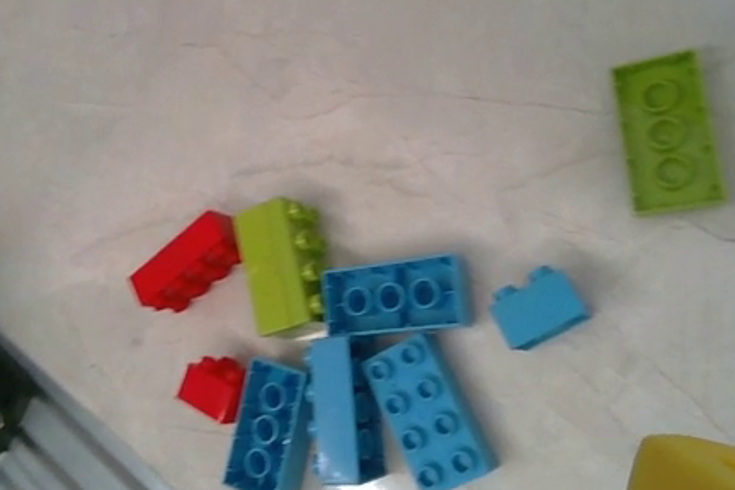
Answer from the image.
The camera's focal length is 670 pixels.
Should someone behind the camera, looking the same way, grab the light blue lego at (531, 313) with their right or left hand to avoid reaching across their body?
right
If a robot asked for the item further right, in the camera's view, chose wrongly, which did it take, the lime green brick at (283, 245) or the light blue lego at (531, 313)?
the lime green brick
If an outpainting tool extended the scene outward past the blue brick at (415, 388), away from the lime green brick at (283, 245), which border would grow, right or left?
right
